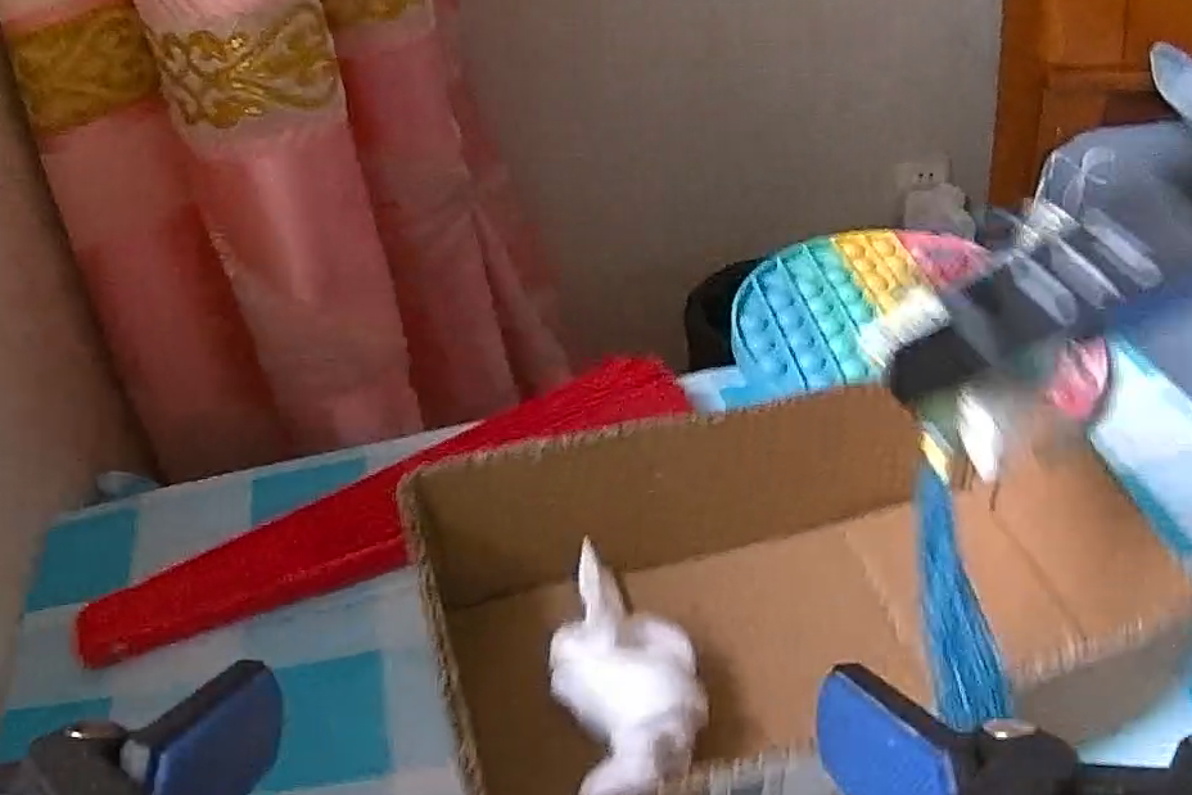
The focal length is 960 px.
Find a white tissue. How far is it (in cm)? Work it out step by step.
Pixel: (622, 667)
Opposite edges: (550, 681), (692, 648)
Size in pixels = √((692 − 550)² + (681 − 648)²) = 146 px
Physical size ≈ 4.5 cm
Distance from the camera = focal length × physical size / size in pixels = 960 × 4.5 / 146 = 29.6 cm
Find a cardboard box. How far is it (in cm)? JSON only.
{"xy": [764, 528], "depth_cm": 35.6}
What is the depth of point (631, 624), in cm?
29.5
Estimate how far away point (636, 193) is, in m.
1.126
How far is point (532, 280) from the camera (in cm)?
104.6
